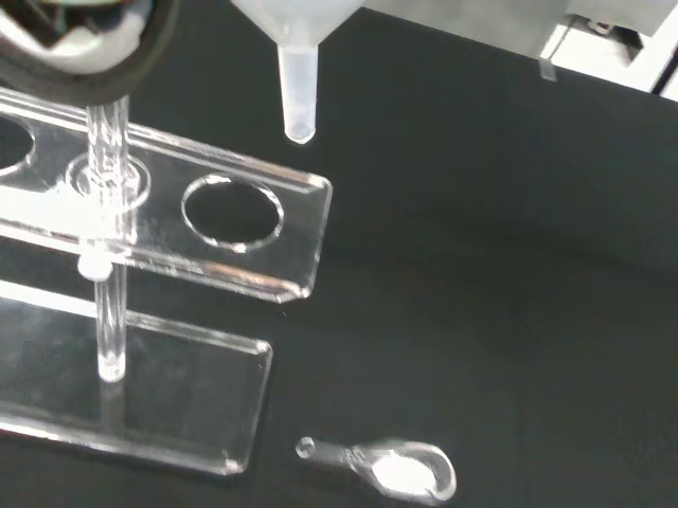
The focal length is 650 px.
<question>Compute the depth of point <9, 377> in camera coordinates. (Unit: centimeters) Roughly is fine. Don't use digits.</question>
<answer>Forty-one centimetres.</answer>
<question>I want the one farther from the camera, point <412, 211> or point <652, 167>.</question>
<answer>Point <652, 167>.</answer>
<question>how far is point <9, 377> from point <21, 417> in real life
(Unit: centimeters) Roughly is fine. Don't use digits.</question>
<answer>Three centimetres.</answer>
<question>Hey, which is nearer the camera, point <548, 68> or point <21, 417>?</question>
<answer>Point <21, 417>.</answer>
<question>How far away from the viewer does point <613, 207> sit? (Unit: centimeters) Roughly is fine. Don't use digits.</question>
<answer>Sixty-nine centimetres.</answer>
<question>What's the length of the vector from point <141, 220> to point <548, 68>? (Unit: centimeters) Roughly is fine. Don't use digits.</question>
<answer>Sixty-nine centimetres.</answer>
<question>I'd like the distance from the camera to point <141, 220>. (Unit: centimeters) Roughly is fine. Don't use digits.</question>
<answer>Twenty-nine centimetres.</answer>
